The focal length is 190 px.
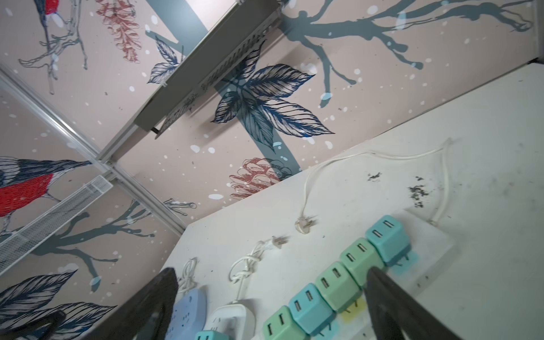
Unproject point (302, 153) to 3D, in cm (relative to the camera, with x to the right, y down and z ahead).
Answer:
(10.0, -4.1, 60.9)

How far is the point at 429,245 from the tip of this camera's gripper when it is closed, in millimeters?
245

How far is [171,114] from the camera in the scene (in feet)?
1.473

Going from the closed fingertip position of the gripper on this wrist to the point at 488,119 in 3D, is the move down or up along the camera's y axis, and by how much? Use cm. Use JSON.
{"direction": "up", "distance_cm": 12.9}

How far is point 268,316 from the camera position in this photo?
324mm

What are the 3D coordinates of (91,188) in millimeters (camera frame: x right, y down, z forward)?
(-619, 69, 658)

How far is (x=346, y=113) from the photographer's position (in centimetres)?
52.5

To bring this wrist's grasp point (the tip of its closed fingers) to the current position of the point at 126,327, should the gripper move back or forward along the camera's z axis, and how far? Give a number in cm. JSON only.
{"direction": "back", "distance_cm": 3.2}

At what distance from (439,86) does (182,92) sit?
587 mm

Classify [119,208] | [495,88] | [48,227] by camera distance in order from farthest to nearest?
1. [119,208]
2. [48,227]
3. [495,88]

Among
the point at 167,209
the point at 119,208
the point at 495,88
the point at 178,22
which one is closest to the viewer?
the point at 495,88

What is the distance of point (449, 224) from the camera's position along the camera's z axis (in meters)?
0.265

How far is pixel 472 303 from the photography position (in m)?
0.201

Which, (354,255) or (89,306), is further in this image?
(89,306)

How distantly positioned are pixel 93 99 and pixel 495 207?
3.260 ft

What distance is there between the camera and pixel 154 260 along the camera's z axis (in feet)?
2.525

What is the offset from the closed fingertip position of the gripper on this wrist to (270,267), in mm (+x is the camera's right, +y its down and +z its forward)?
(0, 146, 305)

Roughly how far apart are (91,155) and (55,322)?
0.630 meters

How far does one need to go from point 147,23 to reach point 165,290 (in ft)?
2.099

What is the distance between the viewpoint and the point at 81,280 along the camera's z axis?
587 mm

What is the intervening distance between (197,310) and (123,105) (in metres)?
0.620

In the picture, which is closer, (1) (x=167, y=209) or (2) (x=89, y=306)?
(2) (x=89, y=306)

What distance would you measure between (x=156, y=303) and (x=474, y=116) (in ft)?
1.771

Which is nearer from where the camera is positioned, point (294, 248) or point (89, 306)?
point (294, 248)

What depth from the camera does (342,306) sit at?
0.231 metres

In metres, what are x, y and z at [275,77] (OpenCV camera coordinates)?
(0.012, -0.225, 0.513)

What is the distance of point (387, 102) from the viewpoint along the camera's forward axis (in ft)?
1.612
